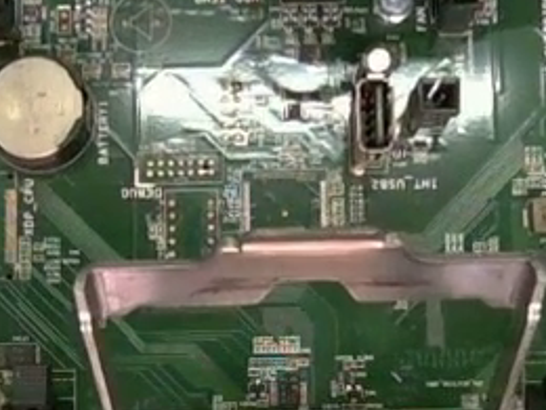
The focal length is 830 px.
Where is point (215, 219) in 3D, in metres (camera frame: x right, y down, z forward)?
(-0.011, 0.003, 0.165)

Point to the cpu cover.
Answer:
[309,265]

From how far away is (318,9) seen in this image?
6.83 inches

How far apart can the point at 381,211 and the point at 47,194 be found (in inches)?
2.60

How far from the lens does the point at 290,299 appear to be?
0.530 feet

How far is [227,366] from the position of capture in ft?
0.520

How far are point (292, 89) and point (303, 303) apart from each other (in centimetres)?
4.3

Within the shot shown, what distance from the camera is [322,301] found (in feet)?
0.529

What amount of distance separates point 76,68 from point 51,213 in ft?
0.094

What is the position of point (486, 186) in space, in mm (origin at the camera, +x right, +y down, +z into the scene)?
(42, -3, 166)

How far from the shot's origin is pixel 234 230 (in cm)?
16.5

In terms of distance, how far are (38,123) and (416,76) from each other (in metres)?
0.075

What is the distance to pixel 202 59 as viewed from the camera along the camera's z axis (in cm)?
17.1

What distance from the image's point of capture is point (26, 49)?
17.2 centimetres

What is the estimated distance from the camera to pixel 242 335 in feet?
0.524
